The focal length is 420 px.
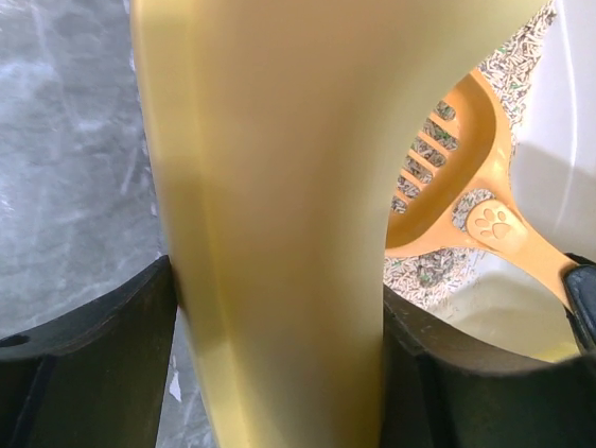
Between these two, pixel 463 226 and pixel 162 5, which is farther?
pixel 463 226

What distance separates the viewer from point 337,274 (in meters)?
0.089

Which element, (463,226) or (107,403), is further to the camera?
(463,226)

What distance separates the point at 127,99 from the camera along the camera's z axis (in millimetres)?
191

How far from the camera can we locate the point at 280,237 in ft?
0.314

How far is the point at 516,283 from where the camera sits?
1.083ft

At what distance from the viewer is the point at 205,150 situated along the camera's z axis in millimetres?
107

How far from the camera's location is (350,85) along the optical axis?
0.241ft

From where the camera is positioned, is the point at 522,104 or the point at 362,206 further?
the point at 522,104

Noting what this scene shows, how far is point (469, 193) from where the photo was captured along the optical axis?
0.195 m

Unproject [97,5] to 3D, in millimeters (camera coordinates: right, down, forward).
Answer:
(-86, -93, 172)

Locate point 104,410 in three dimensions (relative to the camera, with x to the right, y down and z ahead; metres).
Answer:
(-0.039, 0.037, 0.082)

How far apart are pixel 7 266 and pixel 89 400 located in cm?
15.8

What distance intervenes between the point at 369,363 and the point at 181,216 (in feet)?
0.206

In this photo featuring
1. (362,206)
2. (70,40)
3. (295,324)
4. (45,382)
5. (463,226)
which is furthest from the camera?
(463,226)

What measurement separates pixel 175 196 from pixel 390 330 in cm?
6.5

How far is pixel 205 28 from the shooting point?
9.3 cm

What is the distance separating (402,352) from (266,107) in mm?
57

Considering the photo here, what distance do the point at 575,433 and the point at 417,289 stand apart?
11.13 inches

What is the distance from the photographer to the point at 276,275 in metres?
0.103

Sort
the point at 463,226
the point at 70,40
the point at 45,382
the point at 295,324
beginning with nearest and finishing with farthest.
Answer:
the point at 45,382 < the point at 295,324 < the point at 70,40 < the point at 463,226

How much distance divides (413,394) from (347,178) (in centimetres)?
4.2

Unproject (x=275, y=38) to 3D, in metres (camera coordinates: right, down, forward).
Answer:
(-0.004, -0.036, 0.080)
